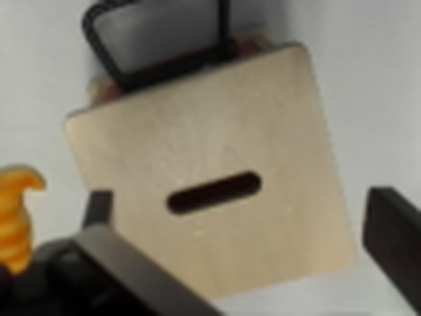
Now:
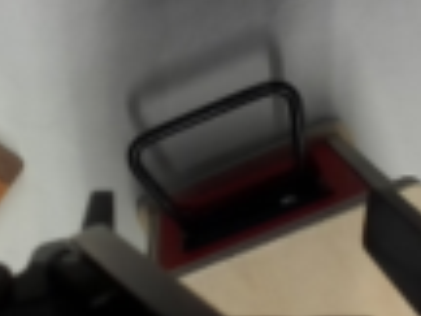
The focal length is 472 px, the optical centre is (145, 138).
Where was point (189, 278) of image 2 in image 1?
[116, 107]
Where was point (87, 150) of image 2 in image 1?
[53, 27]
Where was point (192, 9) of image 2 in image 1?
out of view
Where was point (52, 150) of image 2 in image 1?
[23, 23]
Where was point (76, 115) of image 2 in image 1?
out of view
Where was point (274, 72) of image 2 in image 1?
out of view
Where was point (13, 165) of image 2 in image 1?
out of view
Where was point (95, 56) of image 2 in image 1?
out of view
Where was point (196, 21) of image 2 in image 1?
out of view
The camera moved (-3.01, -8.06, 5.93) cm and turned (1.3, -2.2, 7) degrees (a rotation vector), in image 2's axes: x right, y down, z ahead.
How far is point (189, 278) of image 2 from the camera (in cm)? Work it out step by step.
Same point in image 1: (116, 107)
Lens distortion: small
Corrected for the turn = (116, 107) rotated by (-1.3, 2.2, -7) degrees = (131, 120)
Disparity in y = 120 − 278 = -158 px
Pixels from centre = 120 − 138 = -18 px
Depth = (focal length × move down − pixels from centre × move ahead) ÷ disparity = (472 × (-8.06) − (-18) × 5.93) ÷ (-158) = (-3804.32 − (-106.74)) ÷ (-158) = -3697.58 ÷ (-158) = 23.4 cm
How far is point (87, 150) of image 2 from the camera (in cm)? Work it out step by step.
Same point in image 1: (53, 27)
Lens distortion: small
Corrected for the turn = (53, 27) rotated by (-1.3, 2.2, -7) degrees = (60, 50)
Disparity in y = 50 − 150 = -100 px
Pixels from centre = 50 − 138 = -88 px
Depth = (focal length × move down − pixels from centre × move ahead) ÷ disparity = (472 × (-8.06) − (-88) × 5.93) ÷ (-100) = (-3804.32 − (-521.84)) ÷ (-100) = -3282.48 ÷ (-100) = 32.8 cm
